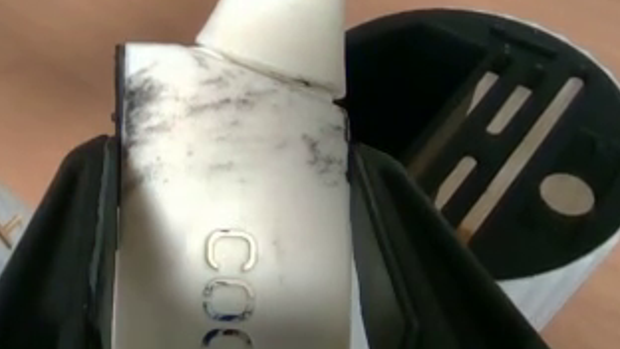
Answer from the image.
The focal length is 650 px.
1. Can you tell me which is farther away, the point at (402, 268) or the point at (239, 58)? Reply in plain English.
Ranking the point at (402, 268) and the point at (239, 58) by depth, the farther comes out as the point at (239, 58).
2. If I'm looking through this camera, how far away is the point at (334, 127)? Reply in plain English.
The estimated depth of the point at (334, 127) from the camera is 14.2 cm.
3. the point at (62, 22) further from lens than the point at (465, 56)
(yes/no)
Yes.
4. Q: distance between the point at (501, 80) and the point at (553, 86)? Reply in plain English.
Straight-line distance, the point at (501, 80) to the point at (553, 86): 2.1 cm.
